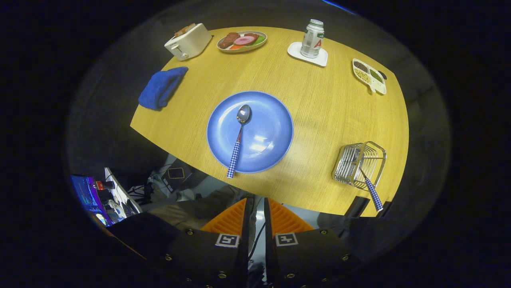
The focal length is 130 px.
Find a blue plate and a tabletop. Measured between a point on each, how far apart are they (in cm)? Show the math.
Blue plate: at (271, 120), depth: about 30.1 cm
Tabletop: at (327, 107), depth: about 29.5 cm
Difference across the image: about 15.8 cm
Depth difference = 30.1 - 29.5 = 0.6 cm
Total distance = sqrt(difference across the image^2 + depth difference^2) = sqrt(15.8^2 + 0.6^2) = 15.8 cm
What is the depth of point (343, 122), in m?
0.287
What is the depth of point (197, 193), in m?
1.032
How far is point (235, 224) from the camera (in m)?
0.090
